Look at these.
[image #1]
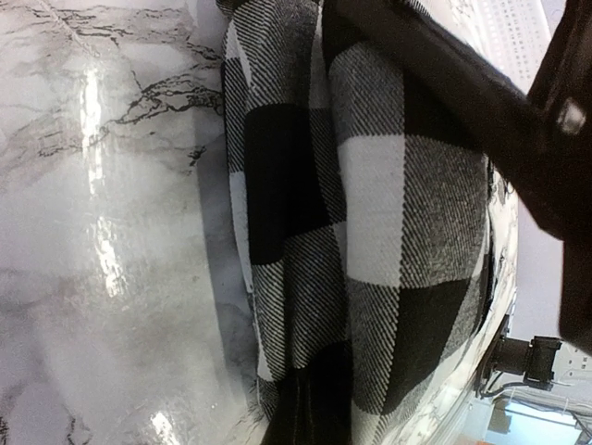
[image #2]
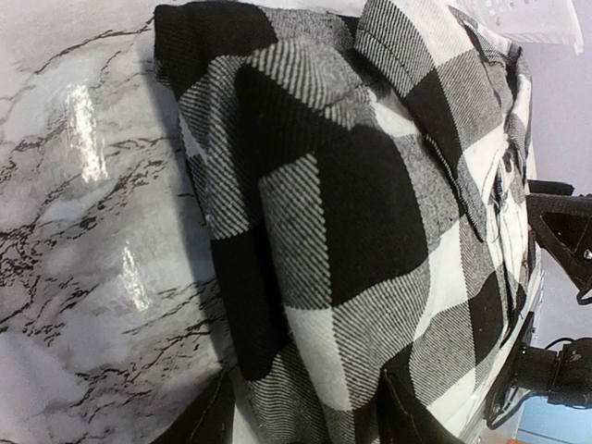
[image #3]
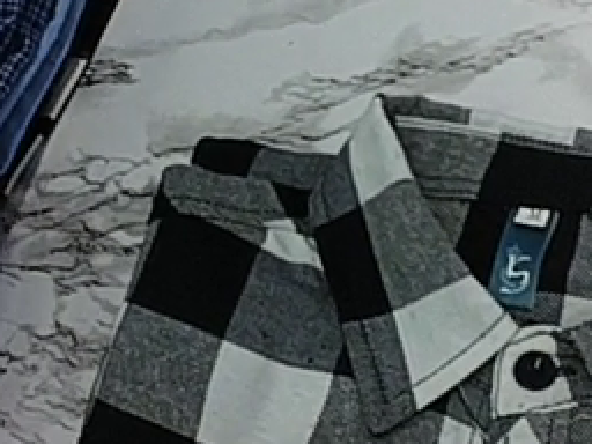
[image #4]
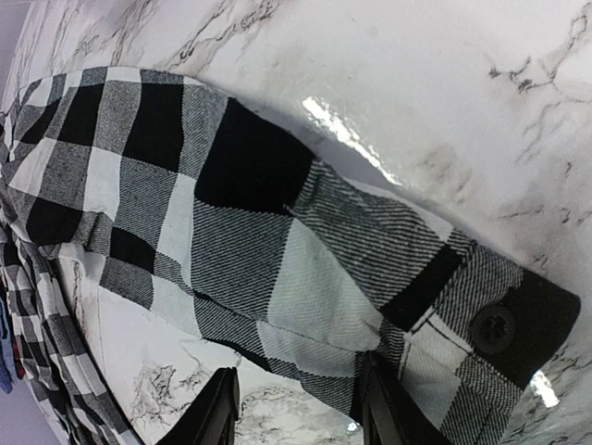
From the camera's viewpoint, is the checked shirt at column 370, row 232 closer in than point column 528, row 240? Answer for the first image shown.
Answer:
Yep
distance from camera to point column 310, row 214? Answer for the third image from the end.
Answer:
Point column 310, row 214 sits about 6cm away.
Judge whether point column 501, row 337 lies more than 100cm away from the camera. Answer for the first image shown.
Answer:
Nope
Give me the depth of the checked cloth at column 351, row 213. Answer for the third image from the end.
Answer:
It's roughly 6cm from the lens.
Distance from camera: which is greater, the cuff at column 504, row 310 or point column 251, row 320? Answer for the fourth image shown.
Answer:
Point column 251, row 320 is farther.
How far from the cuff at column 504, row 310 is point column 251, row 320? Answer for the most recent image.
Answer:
I get 8cm.
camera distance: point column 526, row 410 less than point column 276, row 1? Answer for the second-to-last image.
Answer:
Yep
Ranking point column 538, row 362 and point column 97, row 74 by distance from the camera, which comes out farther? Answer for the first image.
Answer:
Point column 538, row 362, by depth.
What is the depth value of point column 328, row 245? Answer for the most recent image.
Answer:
9cm or so.
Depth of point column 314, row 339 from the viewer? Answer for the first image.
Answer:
8cm from the camera.
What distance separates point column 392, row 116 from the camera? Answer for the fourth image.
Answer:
9cm, roughly.
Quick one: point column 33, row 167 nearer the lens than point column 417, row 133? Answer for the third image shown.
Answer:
Nope
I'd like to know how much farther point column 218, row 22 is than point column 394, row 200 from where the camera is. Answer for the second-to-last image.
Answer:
Around 13cm deeper.
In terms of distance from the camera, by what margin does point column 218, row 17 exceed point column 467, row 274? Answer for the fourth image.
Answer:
4cm more distance.
